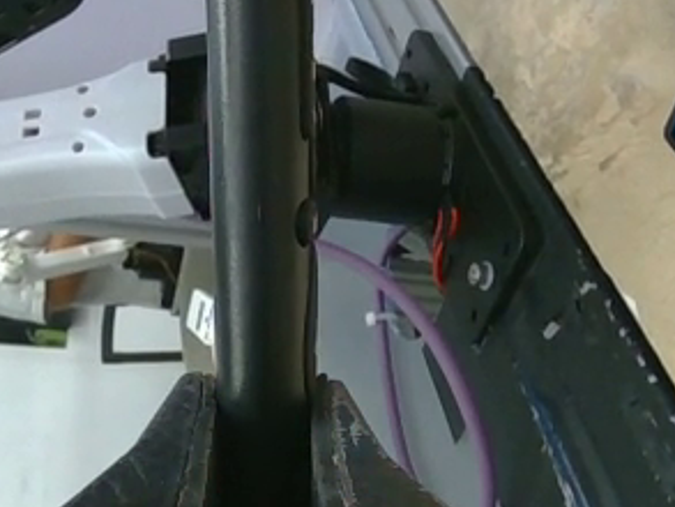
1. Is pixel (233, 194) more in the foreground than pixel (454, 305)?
yes
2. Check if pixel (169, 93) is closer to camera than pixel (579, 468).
no
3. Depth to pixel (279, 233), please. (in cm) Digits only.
11.7
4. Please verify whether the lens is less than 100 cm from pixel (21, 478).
no
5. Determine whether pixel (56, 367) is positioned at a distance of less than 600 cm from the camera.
yes
